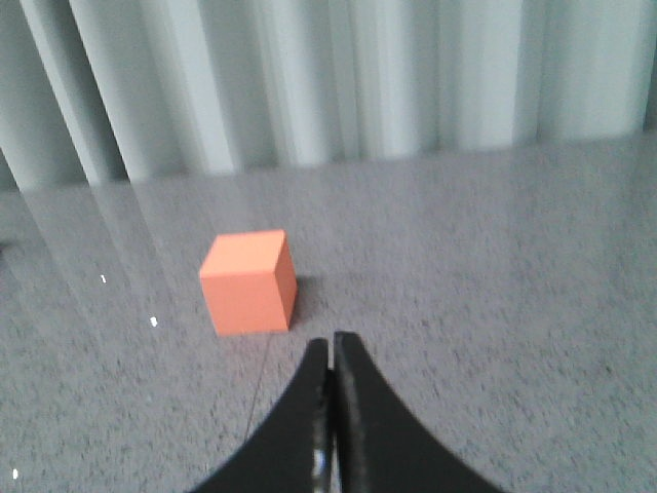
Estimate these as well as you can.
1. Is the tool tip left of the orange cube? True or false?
False.
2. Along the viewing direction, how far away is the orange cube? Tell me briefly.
The orange cube has a depth from the camera of 386 mm.
